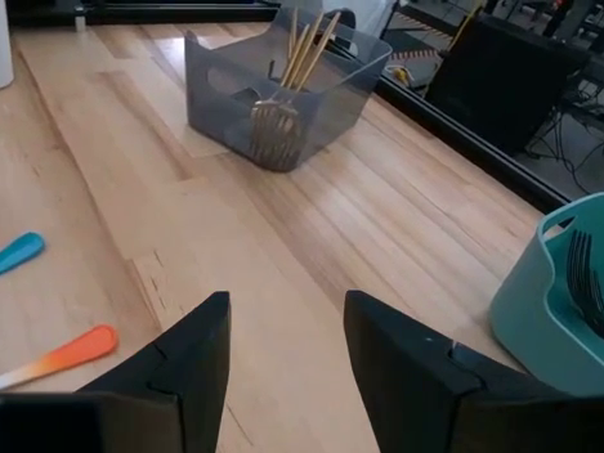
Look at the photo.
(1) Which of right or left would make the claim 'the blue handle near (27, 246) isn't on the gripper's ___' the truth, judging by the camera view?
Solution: Right.
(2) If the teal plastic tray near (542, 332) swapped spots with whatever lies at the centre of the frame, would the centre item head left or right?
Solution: Right.
